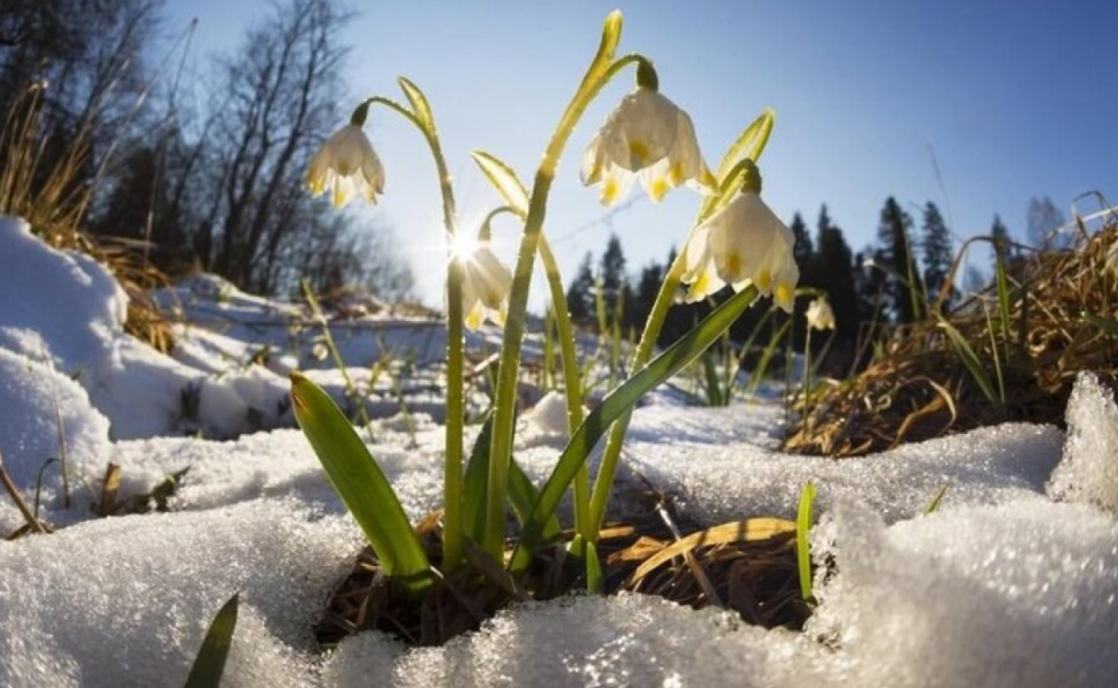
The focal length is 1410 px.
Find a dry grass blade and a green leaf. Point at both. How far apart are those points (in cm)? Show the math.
Dry grass blade: pixel (715, 538), depth ≈ 46.5 cm
Green leaf: pixel (616, 410), depth ≈ 45.5 cm
Difference in the image plane ≈ 5.4 cm
Depth difference = 46.5 - 45.5 = 1.0 cm
Straight-line distance = √(difference in the image plane² + depth difference²) = √(5.4² + 1.0²) = 5.5 cm
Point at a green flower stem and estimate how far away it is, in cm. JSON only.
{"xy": [522, 279], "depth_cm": 45.7}
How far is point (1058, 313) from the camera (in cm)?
68.8
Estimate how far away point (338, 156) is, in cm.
50.0
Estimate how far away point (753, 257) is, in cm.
44.6
